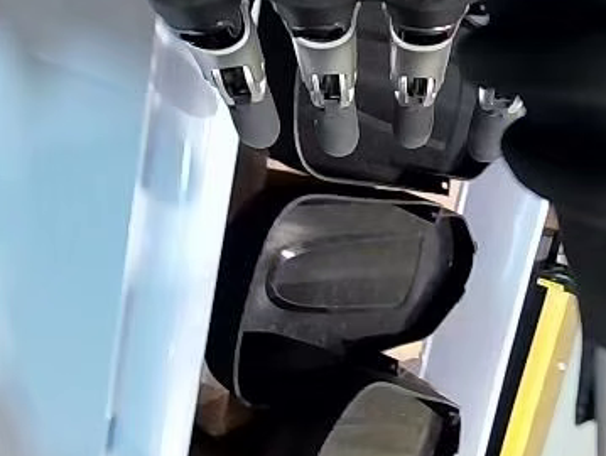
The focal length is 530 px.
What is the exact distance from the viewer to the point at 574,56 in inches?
2.10

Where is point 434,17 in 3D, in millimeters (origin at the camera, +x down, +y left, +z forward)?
(-53, -33, 133)

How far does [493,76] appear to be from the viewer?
0.067 metres

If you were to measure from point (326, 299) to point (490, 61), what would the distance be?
0.342 meters

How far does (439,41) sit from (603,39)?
0.100 metres

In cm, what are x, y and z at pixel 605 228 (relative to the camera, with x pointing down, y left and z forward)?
(0.0, -3.5, 5.8)

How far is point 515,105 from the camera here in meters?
0.146

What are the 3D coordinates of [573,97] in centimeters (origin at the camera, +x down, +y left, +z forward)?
(-1.4, -2.9, 5.5)

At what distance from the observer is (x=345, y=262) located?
404 millimetres

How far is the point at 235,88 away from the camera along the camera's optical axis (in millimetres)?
152

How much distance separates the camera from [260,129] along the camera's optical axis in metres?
0.172

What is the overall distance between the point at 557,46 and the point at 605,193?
0.017 metres

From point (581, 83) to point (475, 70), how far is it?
0.018 metres

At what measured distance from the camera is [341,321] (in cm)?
41.4

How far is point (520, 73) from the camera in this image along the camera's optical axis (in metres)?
0.061

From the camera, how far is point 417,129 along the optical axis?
187 millimetres
